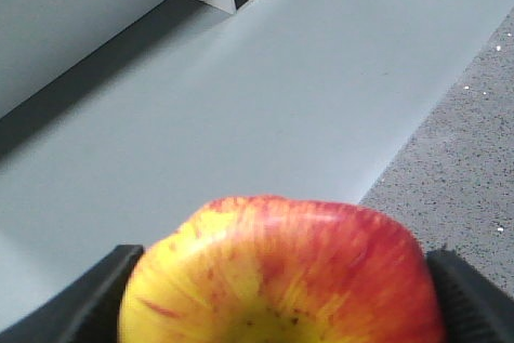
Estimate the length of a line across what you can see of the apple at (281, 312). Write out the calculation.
Physical span: about 5.8 cm
Edge pixels: (120, 312), (439, 312)
Span in the image = 439 - 120 = 319 px
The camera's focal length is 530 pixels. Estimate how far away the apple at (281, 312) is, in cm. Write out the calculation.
Depth = focal length * physical span / span in the image = 530 * 5.8 / 319 = 9.6 cm
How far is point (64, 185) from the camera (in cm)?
166.4
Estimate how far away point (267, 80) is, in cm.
189.4
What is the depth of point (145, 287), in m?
0.097
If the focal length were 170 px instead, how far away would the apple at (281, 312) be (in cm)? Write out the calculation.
Depth = focal length * physical span / span in the image = 170 * 5.8 / 319 = 3.1 cm
